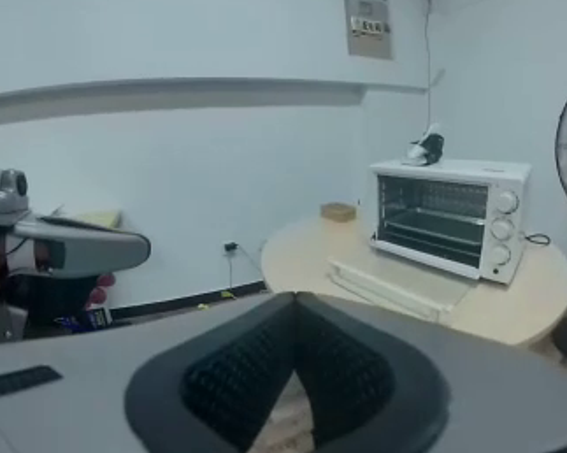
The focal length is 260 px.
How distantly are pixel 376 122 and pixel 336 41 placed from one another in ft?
2.248

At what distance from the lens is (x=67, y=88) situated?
1.111 meters

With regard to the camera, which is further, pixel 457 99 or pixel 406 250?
pixel 457 99

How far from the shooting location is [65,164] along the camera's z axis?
1.266m

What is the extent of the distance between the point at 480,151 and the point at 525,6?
1.107 meters

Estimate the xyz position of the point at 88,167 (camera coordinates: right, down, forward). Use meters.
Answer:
(-1.131, -0.289, 1.324)

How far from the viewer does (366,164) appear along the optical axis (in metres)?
1.945

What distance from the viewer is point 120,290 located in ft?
5.283

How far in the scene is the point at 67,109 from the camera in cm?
117.3

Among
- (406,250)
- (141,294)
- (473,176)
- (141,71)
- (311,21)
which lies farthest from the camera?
(141,294)

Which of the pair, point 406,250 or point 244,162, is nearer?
point 406,250

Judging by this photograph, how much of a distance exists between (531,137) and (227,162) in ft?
6.595

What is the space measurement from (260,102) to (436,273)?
1416 mm

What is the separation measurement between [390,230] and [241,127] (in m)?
1.162

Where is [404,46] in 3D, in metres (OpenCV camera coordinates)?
(0.976, -1.406, 1.663)

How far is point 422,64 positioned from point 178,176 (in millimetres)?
2097

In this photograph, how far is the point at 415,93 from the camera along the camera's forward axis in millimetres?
1870

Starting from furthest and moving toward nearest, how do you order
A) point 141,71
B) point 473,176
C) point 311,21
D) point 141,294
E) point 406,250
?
point 141,294 > point 311,21 > point 141,71 > point 406,250 > point 473,176

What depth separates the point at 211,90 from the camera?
1.436 m

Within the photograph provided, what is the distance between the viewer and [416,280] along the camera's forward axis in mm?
638

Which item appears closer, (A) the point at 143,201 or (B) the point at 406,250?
(B) the point at 406,250

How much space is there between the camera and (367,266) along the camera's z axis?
741mm

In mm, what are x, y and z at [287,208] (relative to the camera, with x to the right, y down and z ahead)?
(23, -127, 1855)
